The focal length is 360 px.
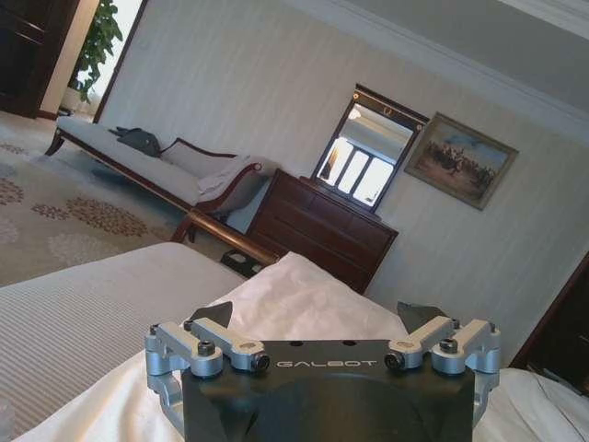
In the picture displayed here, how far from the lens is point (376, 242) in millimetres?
2994

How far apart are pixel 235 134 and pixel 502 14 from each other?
7.646ft

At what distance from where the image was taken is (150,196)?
344.3cm

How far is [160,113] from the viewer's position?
364.3cm

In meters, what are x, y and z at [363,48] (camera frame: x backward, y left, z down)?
(-3.294, -0.611, -1.618)

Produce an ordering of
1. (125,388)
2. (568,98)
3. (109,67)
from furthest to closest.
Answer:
(109,67)
(568,98)
(125,388)

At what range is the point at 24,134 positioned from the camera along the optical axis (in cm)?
330.6

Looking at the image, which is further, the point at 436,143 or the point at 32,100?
the point at 32,100

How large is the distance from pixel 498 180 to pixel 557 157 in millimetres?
510

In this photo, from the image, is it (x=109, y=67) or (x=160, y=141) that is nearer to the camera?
(x=160, y=141)

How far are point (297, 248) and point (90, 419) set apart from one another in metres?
2.664

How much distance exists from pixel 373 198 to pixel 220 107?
1721 mm

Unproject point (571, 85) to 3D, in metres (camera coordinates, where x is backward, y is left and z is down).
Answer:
(-2.722, -2.080, -1.063)

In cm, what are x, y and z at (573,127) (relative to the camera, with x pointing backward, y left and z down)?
(-307.8, -236.9, -84.2)

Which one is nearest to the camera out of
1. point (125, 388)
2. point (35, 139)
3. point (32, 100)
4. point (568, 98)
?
point (125, 388)

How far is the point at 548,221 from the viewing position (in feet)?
10.399

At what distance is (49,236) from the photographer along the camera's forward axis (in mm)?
1968

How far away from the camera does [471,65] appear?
3129 millimetres

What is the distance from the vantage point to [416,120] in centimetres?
324.4

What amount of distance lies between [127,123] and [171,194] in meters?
1.300

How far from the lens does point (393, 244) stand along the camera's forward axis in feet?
11.170

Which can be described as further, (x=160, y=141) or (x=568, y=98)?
(x=160, y=141)

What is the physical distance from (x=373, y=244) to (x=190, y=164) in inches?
74.75
